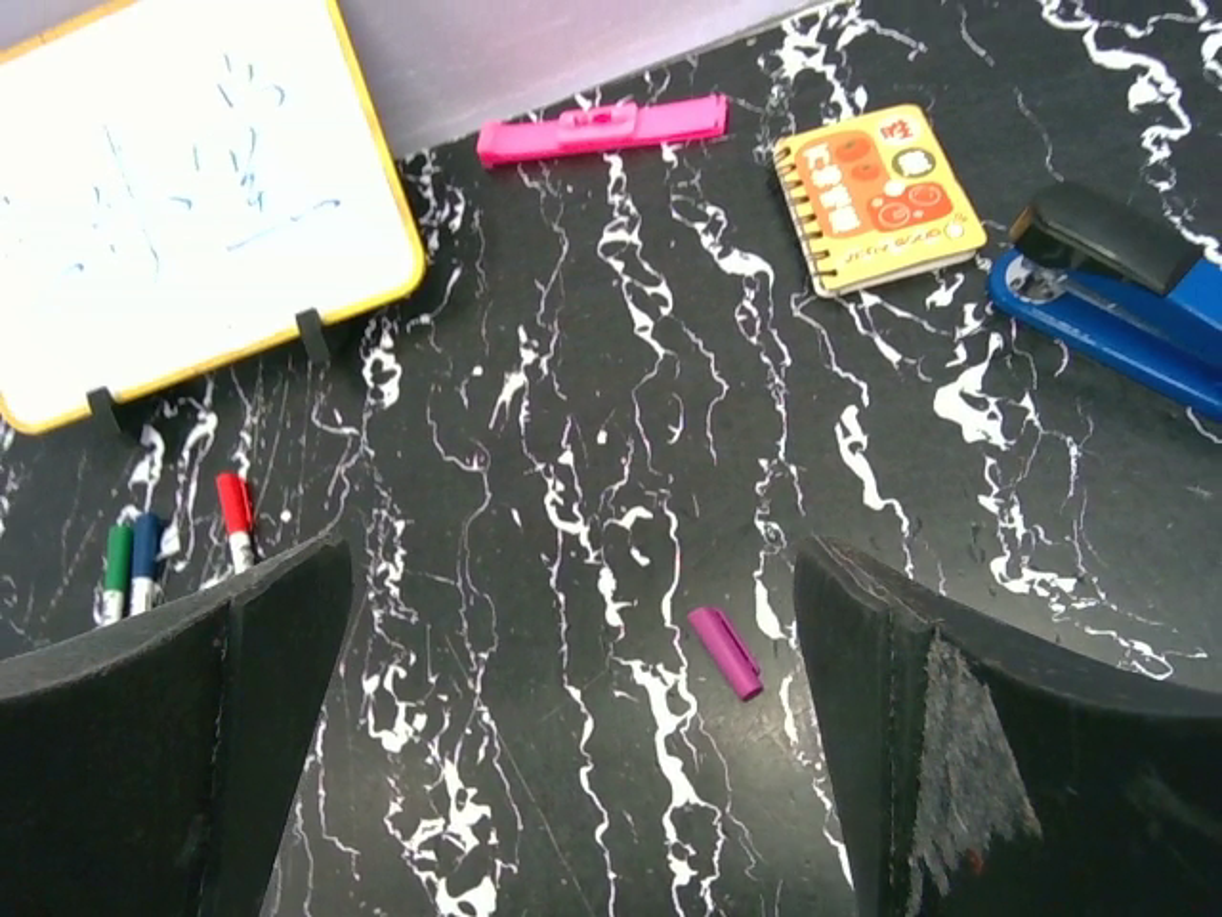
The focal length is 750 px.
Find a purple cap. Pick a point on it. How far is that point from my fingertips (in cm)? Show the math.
Where the fingertips would meet: pixel (571, 550), depth ≈ 14.9 cm
Purple cap: pixel (728, 648), depth ≈ 31.7 cm
Forward = object depth − fingertip depth = 31.7 − 14.9 = 16.8 cm
Right of the fingertips ≈ 5.7 cm
Down from the fingertips ≈ 6.0 cm
Distance = √(forward² + right² + down²) = √(16.8² + 5.7² + 6.0²) = 18.7 cm
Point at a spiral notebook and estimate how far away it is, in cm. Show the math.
Pixel: (881, 209)
Edge pixels: (794, 224), (954, 173)
Size in the image = √((954 − 794)² + (224 − 173)²) = 168 px
Real size ≈ 8.3 cm
Depth = focal length × real size ÷ size in the image = 750 × 8.3 ÷ 168 = 37.1 cm
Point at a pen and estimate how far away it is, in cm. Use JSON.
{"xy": [146, 539], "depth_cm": 43.6}
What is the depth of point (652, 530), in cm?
35.8
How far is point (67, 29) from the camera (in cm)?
43.4
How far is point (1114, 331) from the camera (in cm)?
32.3
